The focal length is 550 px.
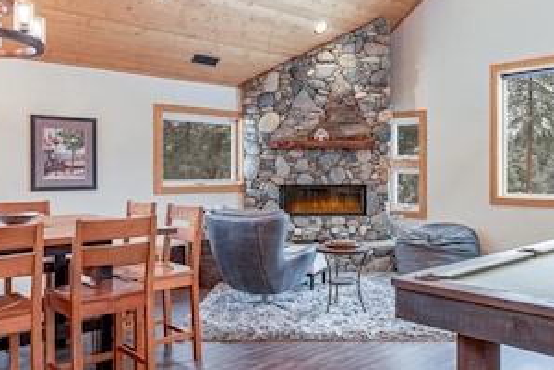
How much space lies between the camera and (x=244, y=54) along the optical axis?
710 centimetres

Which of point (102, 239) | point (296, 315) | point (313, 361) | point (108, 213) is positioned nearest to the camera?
point (102, 239)

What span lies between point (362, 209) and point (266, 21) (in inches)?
111

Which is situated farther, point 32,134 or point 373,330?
point 32,134

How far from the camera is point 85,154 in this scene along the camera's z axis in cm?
636

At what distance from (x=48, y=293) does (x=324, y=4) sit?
4.72m

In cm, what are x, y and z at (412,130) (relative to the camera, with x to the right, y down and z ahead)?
(190, -75, 756)

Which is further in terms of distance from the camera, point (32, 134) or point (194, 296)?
point (32, 134)

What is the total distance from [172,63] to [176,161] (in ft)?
4.13

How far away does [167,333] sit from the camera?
167 inches

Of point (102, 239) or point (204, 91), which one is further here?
point (204, 91)

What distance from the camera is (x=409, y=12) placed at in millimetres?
7439

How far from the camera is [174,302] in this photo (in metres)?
5.75

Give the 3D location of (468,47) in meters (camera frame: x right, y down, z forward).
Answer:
(2.41, -1.72, 6.80)

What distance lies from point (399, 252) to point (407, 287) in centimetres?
435

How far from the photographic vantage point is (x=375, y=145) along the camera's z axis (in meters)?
7.48

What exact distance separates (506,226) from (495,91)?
1.63m

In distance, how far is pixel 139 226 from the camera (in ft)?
11.1

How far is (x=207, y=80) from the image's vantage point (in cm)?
741

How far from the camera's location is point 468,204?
266 inches

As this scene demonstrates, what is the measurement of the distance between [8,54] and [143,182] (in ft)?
10.4

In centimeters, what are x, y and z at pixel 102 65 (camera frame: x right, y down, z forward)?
(-192, -132, 644)

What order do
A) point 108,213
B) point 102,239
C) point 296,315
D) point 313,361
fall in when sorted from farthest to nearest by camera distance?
point 108,213, point 296,315, point 313,361, point 102,239
